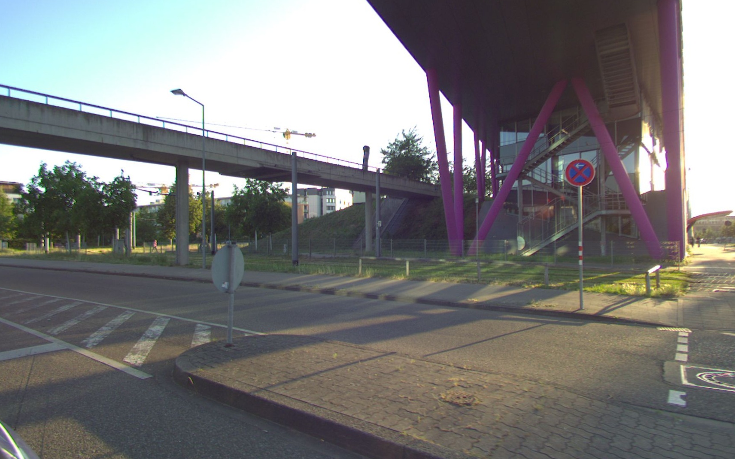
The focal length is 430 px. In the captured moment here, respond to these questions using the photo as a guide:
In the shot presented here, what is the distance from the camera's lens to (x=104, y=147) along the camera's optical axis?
796 inches

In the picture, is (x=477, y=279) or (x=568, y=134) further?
(x=568, y=134)

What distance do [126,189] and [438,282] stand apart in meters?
26.2

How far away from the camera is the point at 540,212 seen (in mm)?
32238

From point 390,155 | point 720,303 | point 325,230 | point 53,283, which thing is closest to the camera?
point 720,303

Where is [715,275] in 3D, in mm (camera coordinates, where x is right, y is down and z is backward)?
(13539, 1740, -17143)

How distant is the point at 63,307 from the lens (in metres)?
9.36

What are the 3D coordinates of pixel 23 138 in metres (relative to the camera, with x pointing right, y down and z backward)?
(-14.88, -3.82, -18.07)

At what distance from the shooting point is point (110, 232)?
30.8 meters

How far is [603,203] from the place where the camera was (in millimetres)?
29915

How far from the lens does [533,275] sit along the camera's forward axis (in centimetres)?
1792

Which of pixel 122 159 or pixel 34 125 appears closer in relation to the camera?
pixel 34 125

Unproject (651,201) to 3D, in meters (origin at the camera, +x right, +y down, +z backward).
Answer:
(21.72, -2.10, -33.58)

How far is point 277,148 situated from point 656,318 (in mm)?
24432

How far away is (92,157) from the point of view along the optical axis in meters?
22.3

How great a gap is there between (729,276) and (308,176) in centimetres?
2299

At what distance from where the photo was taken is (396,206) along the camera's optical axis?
52640 millimetres

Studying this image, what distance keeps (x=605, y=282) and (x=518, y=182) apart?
82.0 ft

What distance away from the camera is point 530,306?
387 inches

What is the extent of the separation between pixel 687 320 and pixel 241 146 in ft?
76.8

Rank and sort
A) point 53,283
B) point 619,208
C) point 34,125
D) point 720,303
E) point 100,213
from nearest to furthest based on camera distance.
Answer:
point 720,303 → point 53,283 → point 34,125 → point 100,213 → point 619,208

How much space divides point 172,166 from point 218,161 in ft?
8.46

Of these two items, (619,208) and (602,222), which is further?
(619,208)
